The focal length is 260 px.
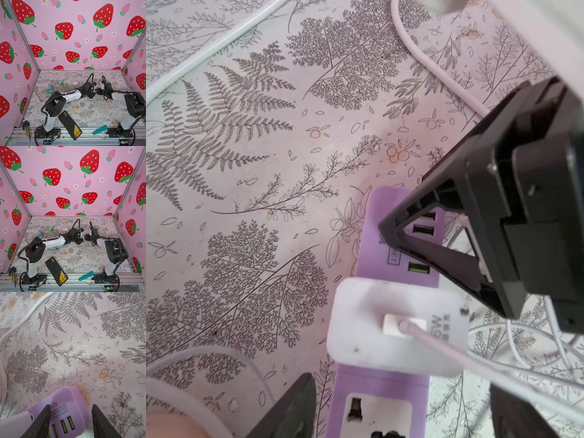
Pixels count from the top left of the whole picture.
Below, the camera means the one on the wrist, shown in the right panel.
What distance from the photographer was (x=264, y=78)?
24.4 centimetres

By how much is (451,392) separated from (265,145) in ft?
0.690

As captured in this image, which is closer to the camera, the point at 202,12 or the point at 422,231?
the point at 422,231

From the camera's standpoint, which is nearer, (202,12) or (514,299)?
(514,299)

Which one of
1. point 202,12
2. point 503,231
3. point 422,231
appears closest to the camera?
point 503,231

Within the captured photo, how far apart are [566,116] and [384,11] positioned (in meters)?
0.257

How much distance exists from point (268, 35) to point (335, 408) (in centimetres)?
28.3

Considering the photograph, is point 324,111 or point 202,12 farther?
point 202,12

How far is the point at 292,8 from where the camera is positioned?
270 mm

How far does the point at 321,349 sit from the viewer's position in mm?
167

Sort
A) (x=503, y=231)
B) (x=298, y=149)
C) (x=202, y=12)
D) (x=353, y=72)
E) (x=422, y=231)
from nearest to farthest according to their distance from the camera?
1. (x=503, y=231)
2. (x=422, y=231)
3. (x=298, y=149)
4. (x=353, y=72)
5. (x=202, y=12)

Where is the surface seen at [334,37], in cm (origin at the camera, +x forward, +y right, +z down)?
(25.4, -2.5, -15.2)

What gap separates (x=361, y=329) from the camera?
0.309ft

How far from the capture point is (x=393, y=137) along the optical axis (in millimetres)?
213

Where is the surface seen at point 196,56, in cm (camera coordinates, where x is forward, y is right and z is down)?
(25.1, -13.5, -12.5)

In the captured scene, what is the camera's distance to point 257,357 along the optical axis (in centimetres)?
17.0

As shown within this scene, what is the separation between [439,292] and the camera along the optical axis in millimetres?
94

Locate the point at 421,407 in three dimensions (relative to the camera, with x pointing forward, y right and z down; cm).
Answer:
(12.5, 2.9, 8.9)

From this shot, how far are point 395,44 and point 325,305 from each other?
0.219 metres

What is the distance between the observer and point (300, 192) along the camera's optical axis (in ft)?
0.673

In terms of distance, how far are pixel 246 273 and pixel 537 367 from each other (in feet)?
0.647

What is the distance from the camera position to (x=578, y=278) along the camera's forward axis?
2.51 inches
